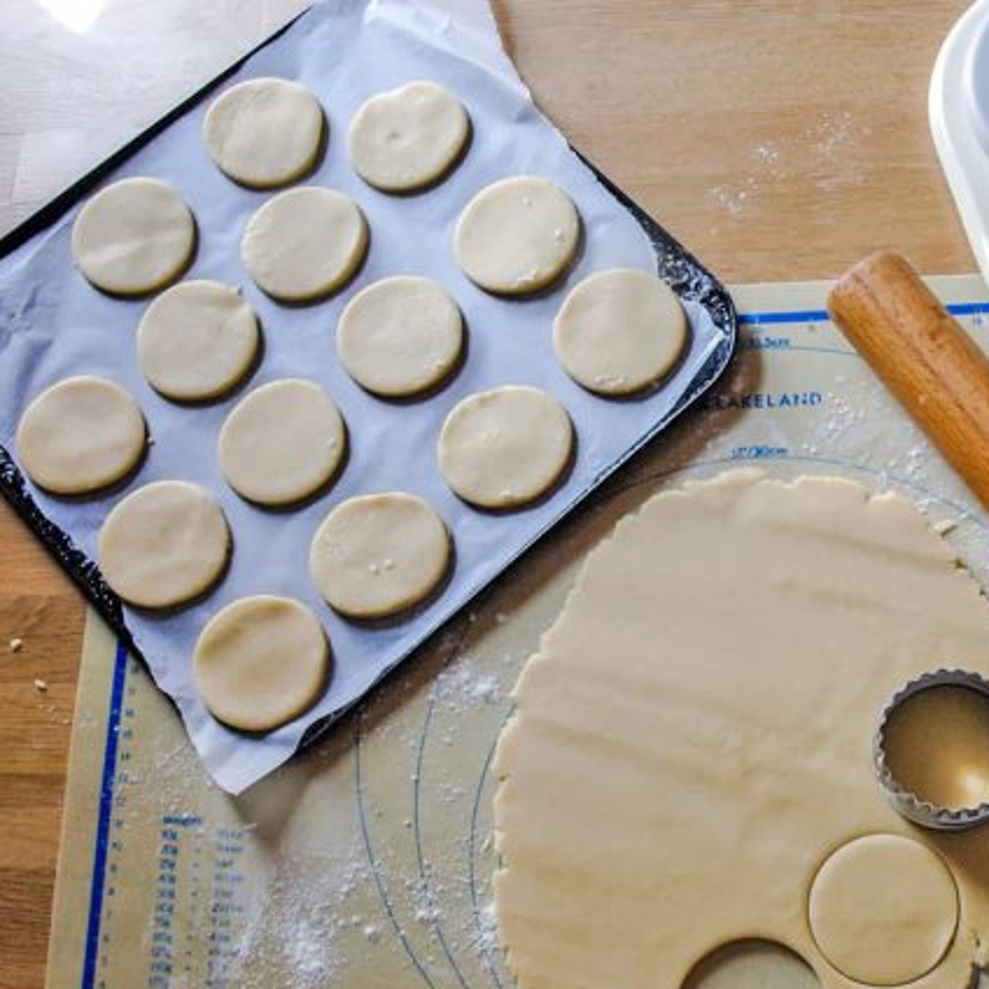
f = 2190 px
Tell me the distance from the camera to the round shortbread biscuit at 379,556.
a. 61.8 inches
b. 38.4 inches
b
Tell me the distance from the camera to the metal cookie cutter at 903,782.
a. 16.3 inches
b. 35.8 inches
b
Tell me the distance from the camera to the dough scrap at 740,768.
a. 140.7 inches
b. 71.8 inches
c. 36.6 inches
c
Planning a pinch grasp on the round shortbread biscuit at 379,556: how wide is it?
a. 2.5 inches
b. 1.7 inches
a
